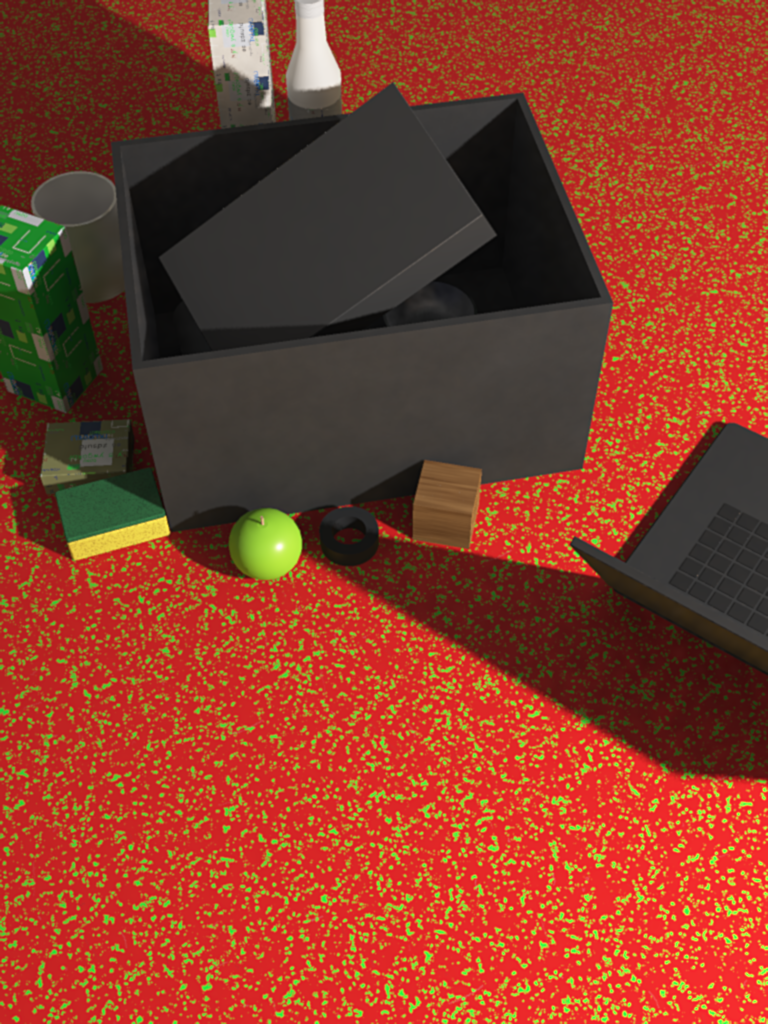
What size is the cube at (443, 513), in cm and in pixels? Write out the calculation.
Real size ≈ 7.4 cm
Opposite edges: (439, 543), (452, 464)
Size in the image = √((452 - 439)² + (543 - 464)²) = 80 px
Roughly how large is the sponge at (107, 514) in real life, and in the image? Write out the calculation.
Real size ≈ 9.0 cm
Opposite edges: (63, 526), (160, 501)
Size in the image = √((160 - 63)² + (526 - 501)²) = 100 px
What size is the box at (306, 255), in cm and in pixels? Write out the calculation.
Real size ≈ 25.8 cm
Opposite edges: (201, 331), (444, 158)
Size in the image = √((444 - 201)² + (331 - 158)²) = 298 px
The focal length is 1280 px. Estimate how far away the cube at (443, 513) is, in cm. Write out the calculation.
Depth = focal length · real size / size in the image = 1280 · 7.4 / 80 = 118.4 cm
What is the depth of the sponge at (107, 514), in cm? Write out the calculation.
Depth = focal length · real size / size in the image = 1280 · 9.0 / 100 = 115.2 cm
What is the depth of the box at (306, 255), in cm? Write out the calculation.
Depth = focal length · real size / size in the image = 1280 · 25.8 / 298 = 110.8 cm
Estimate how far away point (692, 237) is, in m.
1.445
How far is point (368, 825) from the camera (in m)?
1.021
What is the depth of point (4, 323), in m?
1.216
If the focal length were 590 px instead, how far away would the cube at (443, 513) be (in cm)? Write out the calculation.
Depth = focal length · real size / size in the image = 590 · 7.4 / 80 = 54.6 cm
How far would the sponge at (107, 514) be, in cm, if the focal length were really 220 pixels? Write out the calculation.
Depth = focal length · real size / size in the image = 220 · 9.0 / 100 = 19.8 cm
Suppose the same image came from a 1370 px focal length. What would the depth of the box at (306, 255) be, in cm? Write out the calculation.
Depth = focal length · real size / size in the image = 1370 · 25.8 / 298 = 118.6 cm
